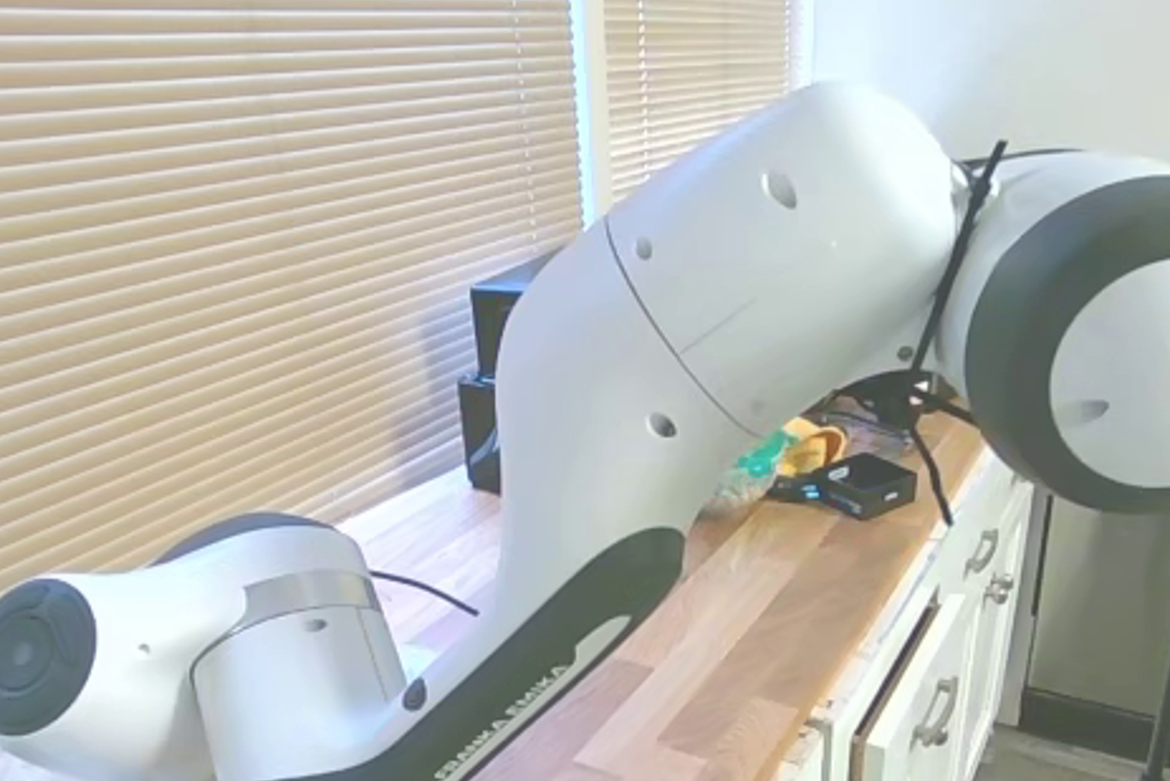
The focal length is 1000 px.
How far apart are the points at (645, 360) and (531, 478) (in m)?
0.064
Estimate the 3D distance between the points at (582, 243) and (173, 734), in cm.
30.4
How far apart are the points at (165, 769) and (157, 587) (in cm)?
10.6
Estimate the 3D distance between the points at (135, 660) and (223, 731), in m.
0.050
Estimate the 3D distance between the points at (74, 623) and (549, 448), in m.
0.226
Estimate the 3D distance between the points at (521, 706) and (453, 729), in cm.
2.9
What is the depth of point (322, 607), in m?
0.468
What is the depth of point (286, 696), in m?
0.446
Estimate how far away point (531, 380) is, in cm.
37.3
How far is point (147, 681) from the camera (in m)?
0.446
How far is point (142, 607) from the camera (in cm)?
44.3
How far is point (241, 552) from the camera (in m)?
0.473
